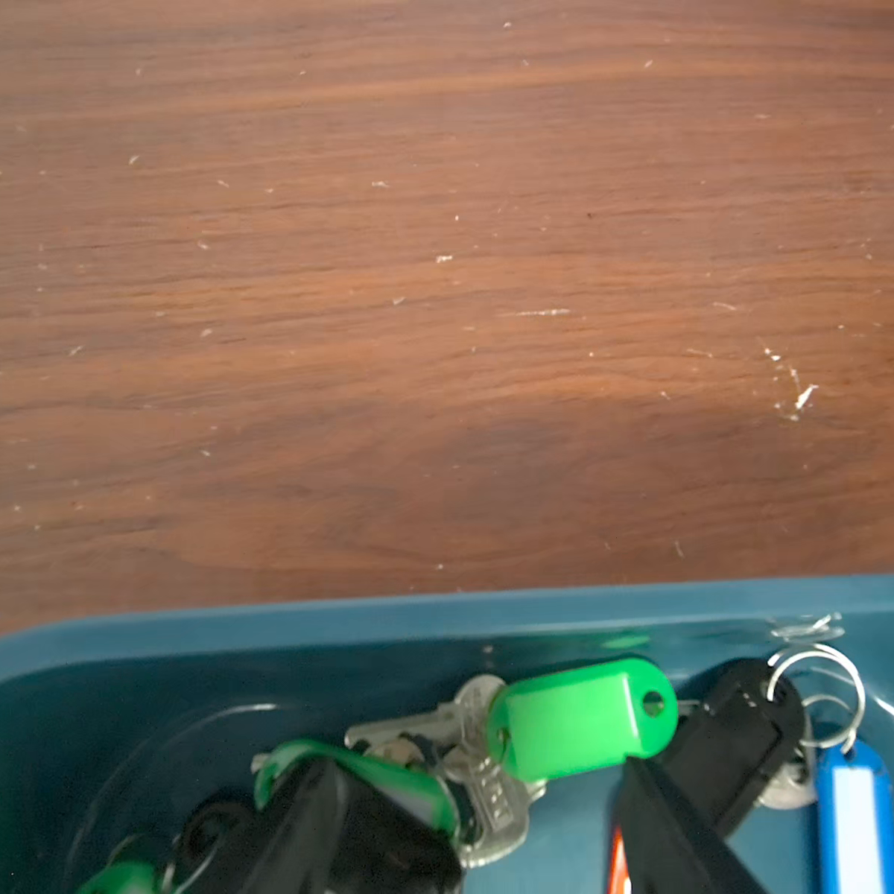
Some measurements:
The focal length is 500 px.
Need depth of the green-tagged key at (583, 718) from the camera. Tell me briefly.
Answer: I'd say 0.123 m.
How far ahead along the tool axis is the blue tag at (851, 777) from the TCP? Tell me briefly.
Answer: I'd say 0.021 m.
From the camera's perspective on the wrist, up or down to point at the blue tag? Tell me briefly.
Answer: Move the hand down.
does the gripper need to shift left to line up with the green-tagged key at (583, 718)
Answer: nope
